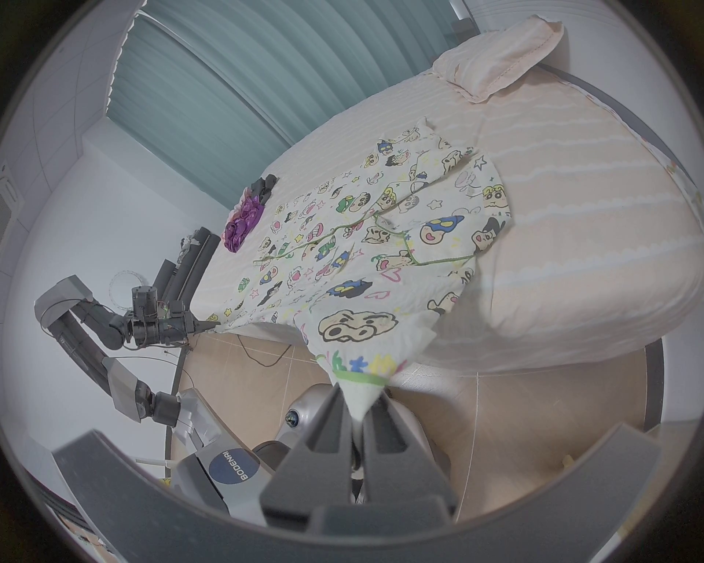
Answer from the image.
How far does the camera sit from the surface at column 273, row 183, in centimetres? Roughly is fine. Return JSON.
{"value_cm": 93}
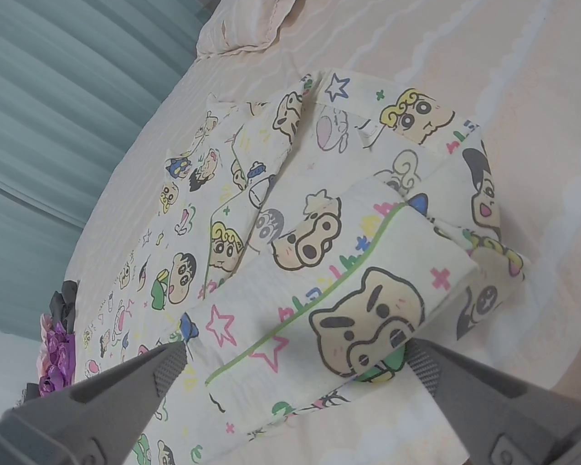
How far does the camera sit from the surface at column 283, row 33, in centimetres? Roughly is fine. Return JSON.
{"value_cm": 37}
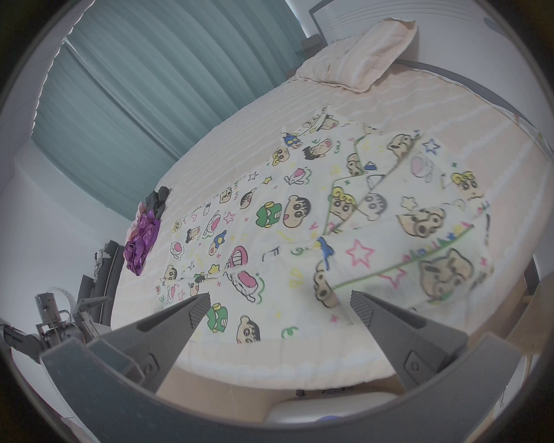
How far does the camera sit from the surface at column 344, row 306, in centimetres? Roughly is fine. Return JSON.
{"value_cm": 12}
